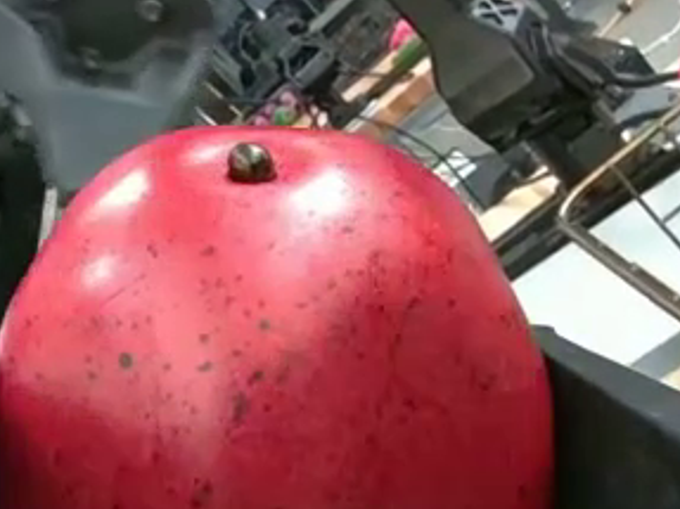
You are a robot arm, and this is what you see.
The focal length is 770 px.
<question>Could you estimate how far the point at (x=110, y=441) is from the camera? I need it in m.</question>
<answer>0.077</answer>
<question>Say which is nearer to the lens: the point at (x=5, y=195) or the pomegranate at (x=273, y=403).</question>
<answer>pomegranate at (x=273, y=403)</answer>
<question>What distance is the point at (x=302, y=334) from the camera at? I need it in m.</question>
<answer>0.080</answer>
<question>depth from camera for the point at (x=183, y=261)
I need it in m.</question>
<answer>0.082</answer>
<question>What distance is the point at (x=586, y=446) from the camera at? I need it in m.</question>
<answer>0.095</answer>
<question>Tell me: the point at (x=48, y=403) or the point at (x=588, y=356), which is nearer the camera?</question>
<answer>point at (x=48, y=403)</answer>
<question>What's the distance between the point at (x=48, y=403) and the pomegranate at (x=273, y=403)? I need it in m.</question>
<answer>0.025</answer>
